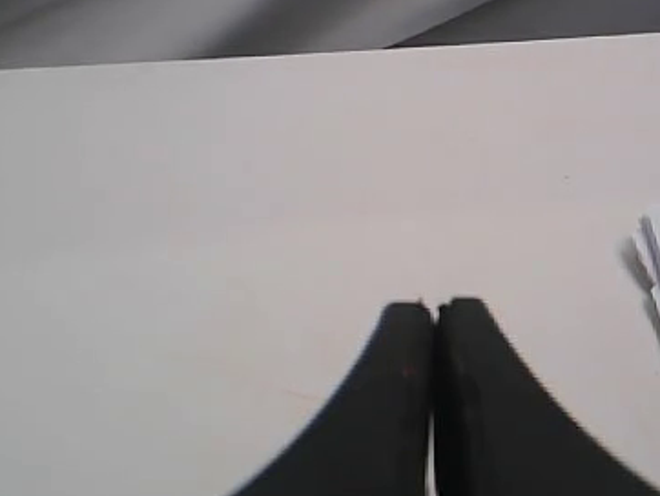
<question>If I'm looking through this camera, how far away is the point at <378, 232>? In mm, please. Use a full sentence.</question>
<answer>The z-distance from the camera to the point at <378, 232> is 495 millimeters.</answer>
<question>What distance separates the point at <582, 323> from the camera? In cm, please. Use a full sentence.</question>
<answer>The distance between the lens and the point at <582, 323> is 41.4 centimeters.</answer>
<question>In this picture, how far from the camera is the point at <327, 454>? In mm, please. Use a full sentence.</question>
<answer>Seen from the camera, the point at <327, 454> lies at a depth of 81 millimeters.</answer>
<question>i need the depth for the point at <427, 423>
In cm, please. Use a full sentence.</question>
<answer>The point at <427, 423> has a depth from the camera of 9.3 centimeters.</answer>
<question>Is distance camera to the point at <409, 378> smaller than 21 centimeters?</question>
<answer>yes</answer>
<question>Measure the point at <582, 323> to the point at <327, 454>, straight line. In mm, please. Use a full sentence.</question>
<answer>Measured in 3D, the distance from the point at <582, 323> to the point at <327, 454> is 354 millimeters.</answer>
